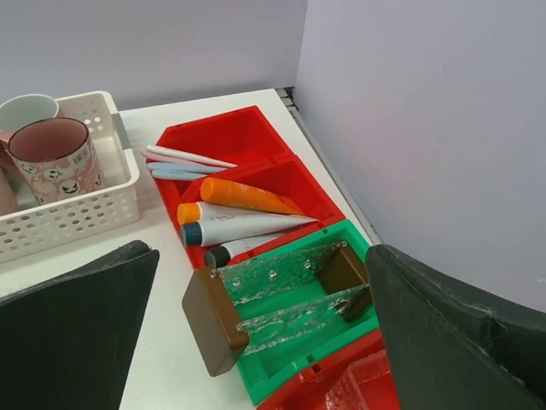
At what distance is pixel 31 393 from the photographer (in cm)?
7.0

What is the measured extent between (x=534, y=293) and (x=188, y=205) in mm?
376

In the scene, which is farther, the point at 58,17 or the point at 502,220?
the point at 58,17

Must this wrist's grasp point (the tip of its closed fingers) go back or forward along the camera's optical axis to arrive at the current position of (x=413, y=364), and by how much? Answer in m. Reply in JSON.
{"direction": "back", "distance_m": 0.045}

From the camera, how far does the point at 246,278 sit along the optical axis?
0.362m

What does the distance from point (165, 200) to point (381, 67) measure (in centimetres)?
34.6

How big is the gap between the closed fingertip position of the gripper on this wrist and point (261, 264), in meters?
0.213

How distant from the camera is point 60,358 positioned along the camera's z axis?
8.0cm

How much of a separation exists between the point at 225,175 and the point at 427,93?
0.264 metres

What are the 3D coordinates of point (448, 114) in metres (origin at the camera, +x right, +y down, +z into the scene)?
(0.200, -0.104, 0.422)

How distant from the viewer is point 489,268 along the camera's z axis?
0.412 meters

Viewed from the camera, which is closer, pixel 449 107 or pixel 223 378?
pixel 223 378

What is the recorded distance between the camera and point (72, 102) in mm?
533

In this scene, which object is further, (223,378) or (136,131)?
(136,131)

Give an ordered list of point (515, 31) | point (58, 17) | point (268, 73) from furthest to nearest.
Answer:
point (268, 73)
point (58, 17)
point (515, 31)

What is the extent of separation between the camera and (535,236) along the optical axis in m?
0.354

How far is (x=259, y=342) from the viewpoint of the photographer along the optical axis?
0.348m

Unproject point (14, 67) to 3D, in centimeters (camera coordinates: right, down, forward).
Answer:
(-39.9, -21.2, 55.2)

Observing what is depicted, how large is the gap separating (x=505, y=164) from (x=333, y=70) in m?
0.336

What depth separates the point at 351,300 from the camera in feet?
1.252

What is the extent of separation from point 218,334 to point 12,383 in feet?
0.793

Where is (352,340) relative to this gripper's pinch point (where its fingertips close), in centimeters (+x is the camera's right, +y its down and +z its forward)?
(7.9, 10.8, 19.4)

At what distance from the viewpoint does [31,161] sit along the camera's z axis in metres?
0.389

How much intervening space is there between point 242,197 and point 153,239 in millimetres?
140

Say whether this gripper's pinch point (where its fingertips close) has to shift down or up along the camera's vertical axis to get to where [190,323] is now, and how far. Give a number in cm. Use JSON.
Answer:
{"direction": "down", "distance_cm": 9.2}

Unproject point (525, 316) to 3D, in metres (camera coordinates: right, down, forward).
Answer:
(0.051, 0.022, 0.075)

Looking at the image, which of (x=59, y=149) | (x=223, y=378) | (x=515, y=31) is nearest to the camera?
(x=515, y=31)
